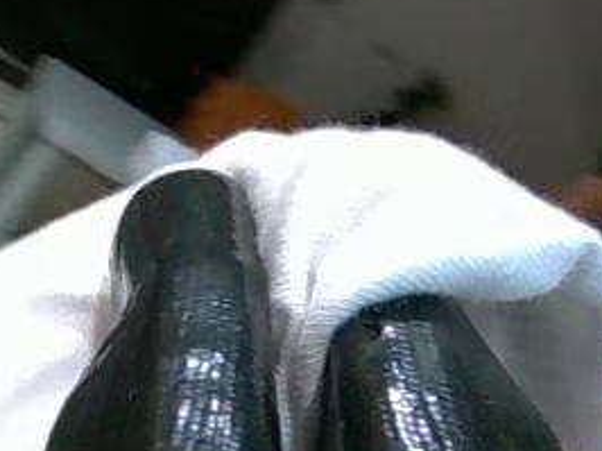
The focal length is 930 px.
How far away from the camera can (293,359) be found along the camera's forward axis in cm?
7.3

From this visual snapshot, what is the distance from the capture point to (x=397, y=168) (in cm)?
8.4

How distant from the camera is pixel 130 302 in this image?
74 mm

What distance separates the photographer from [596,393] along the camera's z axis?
89mm

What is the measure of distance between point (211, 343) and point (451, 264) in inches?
0.81

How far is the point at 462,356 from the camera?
67mm

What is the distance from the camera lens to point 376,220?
7.6 cm

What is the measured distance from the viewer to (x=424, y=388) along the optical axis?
6.5cm

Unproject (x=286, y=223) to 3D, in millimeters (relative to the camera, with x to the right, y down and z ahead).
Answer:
(-2, 0, 82)

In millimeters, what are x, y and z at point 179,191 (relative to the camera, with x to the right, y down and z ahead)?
(-12, -3, 86)

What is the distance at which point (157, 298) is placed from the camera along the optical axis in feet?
0.226

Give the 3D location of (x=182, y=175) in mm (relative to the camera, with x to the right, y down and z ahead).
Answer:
(-12, -5, 91)

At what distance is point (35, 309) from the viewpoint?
113mm
